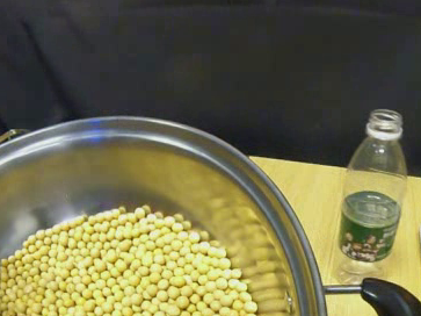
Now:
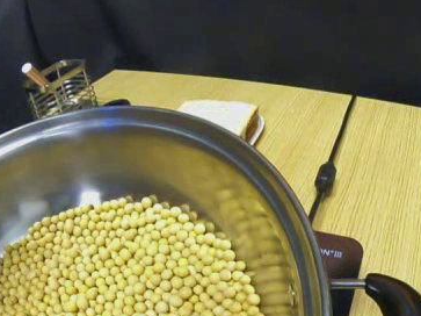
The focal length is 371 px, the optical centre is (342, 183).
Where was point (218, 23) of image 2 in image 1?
[138, 91]
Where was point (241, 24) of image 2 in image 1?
[156, 92]
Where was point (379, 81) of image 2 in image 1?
[271, 138]
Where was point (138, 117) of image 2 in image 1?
moved
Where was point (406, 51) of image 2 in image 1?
[289, 110]
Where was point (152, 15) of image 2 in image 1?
[87, 83]
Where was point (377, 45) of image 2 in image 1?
[265, 107]
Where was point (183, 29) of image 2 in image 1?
[112, 96]
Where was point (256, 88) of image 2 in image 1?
hidden
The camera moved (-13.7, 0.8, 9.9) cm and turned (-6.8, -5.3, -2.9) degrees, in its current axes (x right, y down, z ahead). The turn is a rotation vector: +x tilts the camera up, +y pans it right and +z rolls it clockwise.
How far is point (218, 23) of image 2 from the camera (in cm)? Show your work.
Same point in image 1: (138, 91)
Lens distortion: too large to triangulate
Depth ≈ 61.8 cm
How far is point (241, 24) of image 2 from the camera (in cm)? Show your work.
Same point in image 1: (156, 92)
Lens distortion: too large to triangulate
Depth ≈ 61.3 cm
